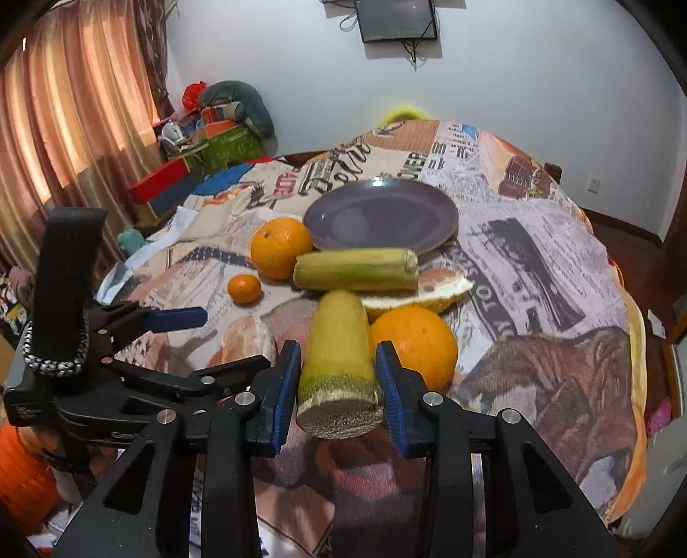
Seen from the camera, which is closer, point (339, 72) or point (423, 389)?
point (423, 389)

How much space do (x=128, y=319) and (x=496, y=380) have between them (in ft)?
0.86

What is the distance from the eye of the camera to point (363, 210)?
0.35 meters

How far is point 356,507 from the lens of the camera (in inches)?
4.40

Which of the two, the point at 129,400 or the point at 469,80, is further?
the point at 469,80

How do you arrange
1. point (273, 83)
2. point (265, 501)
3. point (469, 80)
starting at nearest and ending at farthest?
point (265, 501) < point (469, 80) < point (273, 83)

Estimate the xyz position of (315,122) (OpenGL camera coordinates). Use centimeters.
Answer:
(-12.7, 102.5, -144.8)

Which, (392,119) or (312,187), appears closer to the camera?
(312,187)

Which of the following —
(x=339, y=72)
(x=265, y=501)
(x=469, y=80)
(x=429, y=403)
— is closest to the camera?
(x=429, y=403)

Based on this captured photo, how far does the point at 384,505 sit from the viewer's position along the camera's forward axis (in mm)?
109

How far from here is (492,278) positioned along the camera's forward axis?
0.23m

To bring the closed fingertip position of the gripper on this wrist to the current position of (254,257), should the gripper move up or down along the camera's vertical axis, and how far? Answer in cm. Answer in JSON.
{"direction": "up", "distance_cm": 6.5}

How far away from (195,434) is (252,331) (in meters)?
0.14

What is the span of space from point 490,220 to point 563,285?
128mm

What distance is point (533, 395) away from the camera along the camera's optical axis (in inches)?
5.62

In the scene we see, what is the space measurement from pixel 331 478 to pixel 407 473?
0.145ft

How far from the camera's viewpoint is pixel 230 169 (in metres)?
1.06

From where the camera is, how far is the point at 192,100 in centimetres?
142.8

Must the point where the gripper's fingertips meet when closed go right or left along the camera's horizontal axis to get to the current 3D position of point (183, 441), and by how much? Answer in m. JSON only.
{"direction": "left", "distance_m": 0.046}

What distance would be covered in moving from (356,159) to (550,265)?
42.7cm

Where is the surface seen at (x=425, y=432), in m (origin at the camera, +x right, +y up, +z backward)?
(0.026, -0.043, -0.065)

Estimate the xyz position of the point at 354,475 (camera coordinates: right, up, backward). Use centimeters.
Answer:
(1.1, -11.0, -12.4)

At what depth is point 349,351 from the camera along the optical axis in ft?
0.37

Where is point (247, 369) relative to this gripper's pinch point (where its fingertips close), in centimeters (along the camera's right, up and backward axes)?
(-5.2, -1.3, -1.6)

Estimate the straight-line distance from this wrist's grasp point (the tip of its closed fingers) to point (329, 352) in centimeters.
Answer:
1.8

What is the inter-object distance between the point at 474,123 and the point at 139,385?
1.63 meters

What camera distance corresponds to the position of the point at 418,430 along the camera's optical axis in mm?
66
